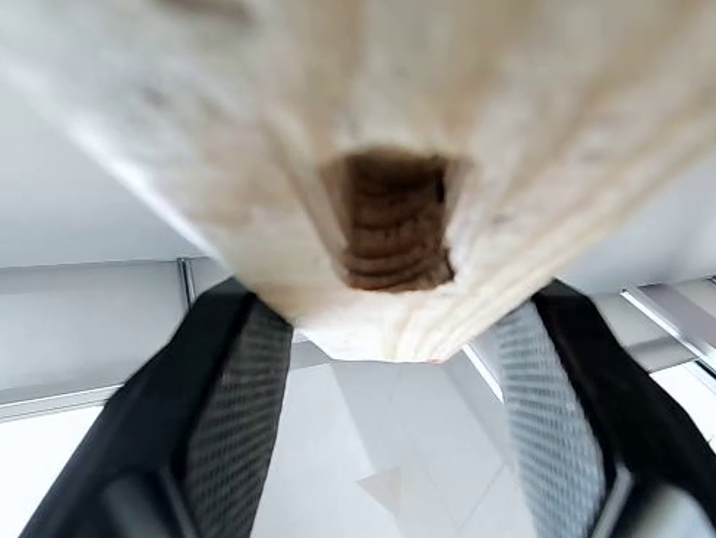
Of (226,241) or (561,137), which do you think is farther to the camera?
(226,241)

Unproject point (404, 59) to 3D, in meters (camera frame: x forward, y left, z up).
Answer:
(0.034, -0.004, 0.016)

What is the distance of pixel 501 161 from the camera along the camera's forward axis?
4.2cm

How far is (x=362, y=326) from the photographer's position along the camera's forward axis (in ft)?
0.26

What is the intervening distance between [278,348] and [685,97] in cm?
7.2

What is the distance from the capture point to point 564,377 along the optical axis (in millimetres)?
59

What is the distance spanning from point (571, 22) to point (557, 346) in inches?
1.81

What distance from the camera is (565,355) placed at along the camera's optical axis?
0.202ft

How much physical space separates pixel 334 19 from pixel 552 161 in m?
0.02

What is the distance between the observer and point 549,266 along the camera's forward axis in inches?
2.30

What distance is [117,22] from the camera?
34mm

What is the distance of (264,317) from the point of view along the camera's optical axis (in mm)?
77

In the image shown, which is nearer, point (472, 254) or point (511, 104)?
point (511, 104)

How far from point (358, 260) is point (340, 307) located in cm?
1.5

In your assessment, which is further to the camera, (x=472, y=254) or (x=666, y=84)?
(x=472, y=254)

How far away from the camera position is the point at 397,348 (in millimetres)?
93

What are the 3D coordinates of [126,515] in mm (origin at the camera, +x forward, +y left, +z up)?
(56, 27, -29)

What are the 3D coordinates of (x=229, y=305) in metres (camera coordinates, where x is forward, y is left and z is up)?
(0.073, 0.020, -0.006)

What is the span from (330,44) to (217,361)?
47mm

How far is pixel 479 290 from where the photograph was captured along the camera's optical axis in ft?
0.21
